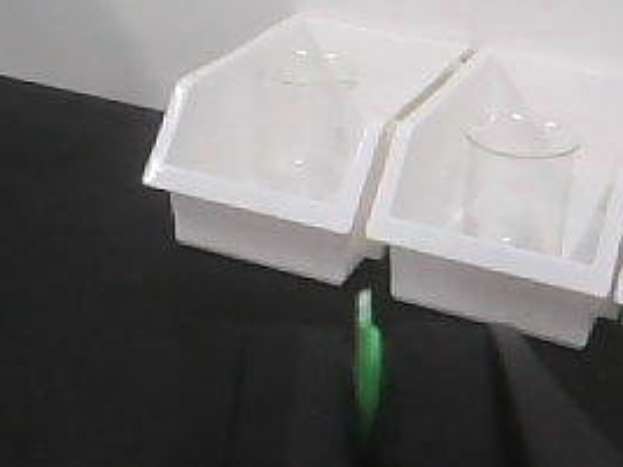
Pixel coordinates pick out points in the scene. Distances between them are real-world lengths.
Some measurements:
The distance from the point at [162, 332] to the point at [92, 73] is 40.5 centimetres.
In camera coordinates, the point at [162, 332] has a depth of 71.5 centimetres.
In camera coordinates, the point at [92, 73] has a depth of 104.7 centimetres.
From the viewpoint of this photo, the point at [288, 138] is 88.4 centimetres away.
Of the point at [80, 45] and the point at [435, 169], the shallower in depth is the point at [435, 169].
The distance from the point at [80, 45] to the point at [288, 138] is 26.3 centimetres.
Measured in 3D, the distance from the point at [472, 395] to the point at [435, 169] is 63.9 centimetres.
